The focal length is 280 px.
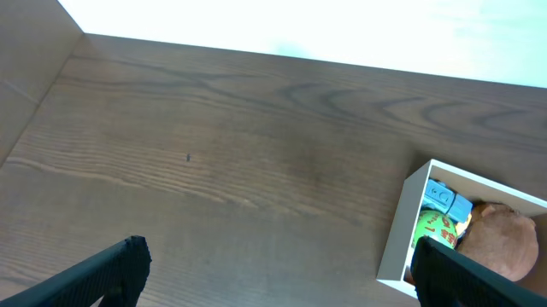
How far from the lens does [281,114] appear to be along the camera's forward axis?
0.572m

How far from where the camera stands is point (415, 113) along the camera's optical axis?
0.565 meters

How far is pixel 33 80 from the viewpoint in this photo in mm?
581

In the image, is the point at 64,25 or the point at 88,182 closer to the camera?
the point at 88,182

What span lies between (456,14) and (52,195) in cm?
79.6

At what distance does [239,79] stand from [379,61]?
306 millimetres

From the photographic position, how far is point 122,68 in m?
0.633

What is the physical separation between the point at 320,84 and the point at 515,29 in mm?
349

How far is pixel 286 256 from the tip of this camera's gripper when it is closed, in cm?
39.2

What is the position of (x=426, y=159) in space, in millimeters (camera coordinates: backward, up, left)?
(-524, -11, -285)

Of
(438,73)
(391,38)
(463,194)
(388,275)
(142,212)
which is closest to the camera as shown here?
(388,275)

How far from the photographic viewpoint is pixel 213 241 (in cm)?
47.4

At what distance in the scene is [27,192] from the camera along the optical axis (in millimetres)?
518

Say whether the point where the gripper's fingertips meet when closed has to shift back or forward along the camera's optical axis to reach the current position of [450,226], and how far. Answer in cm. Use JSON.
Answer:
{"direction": "forward", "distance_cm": 29.8}

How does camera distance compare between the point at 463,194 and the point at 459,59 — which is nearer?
the point at 463,194

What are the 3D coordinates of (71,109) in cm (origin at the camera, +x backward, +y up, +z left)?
(-59.2, 9.6, 44.1)

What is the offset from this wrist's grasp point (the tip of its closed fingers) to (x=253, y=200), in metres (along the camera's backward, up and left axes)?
(-0.406, -0.051, 0.039)

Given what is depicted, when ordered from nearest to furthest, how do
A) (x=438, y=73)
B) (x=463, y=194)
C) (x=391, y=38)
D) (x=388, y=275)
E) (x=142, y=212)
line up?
(x=388, y=275)
(x=463, y=194)
(x=142, y=212)
(x=391, y=38)
(x=438, y=73)

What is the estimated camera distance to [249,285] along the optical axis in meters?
0.445

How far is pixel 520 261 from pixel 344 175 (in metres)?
0.269

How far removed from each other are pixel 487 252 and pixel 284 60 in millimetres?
511

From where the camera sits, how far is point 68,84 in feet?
2.031

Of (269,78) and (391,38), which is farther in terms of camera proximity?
(269,78)

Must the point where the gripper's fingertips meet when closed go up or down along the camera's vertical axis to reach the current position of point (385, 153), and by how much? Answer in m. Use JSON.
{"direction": "up", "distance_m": 0.035}

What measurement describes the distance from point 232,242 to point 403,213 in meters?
0.285

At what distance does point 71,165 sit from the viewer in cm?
53.8

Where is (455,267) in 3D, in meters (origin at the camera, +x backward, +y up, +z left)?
(-0.075, -0.031, -0.049)
